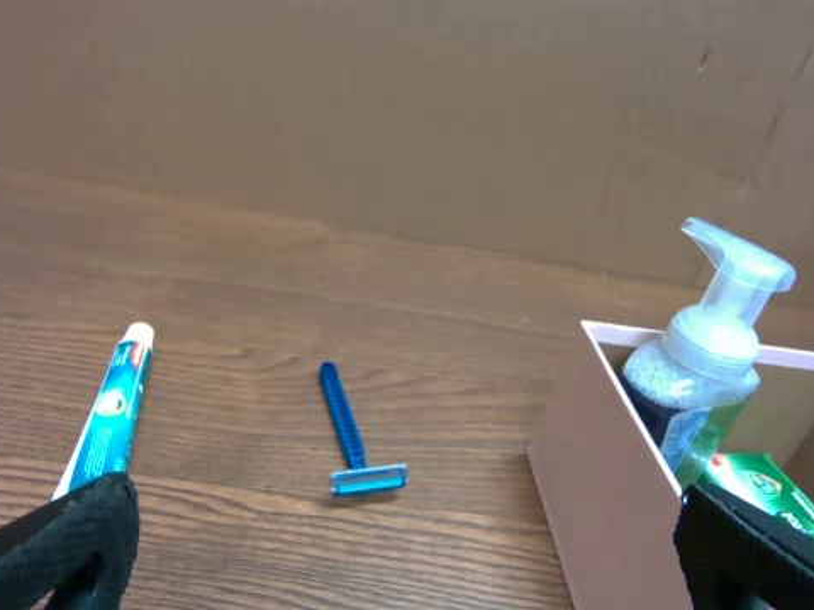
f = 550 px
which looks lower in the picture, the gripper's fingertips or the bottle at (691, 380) In the picture, the gripper's fingertips appear lower than the bottle at (691, 380).
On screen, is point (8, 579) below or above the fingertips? In the photo, point (8, 579) is below the fingertips.
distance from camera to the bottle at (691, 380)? 26.9 centimeters or so.
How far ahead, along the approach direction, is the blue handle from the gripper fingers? 21.6 centimeters in the pointing direction.
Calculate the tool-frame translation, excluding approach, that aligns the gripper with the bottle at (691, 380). It's 13.7 centimeters to the right and 7.8 centimeters down.
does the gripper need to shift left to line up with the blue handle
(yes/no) yes
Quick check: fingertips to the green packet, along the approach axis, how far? That'd be 18.4 centimeters.
